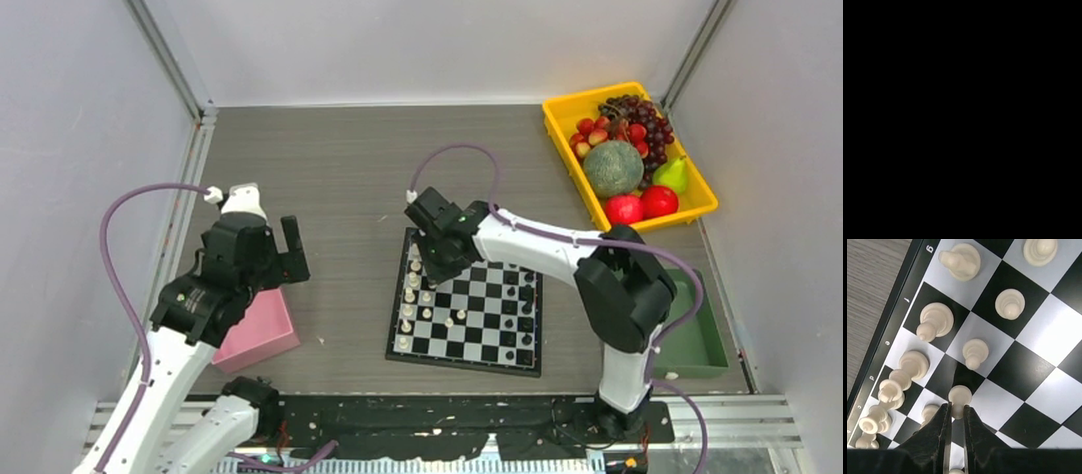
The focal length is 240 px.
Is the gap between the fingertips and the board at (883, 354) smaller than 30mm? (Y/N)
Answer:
N
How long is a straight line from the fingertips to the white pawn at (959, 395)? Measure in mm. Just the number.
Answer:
10
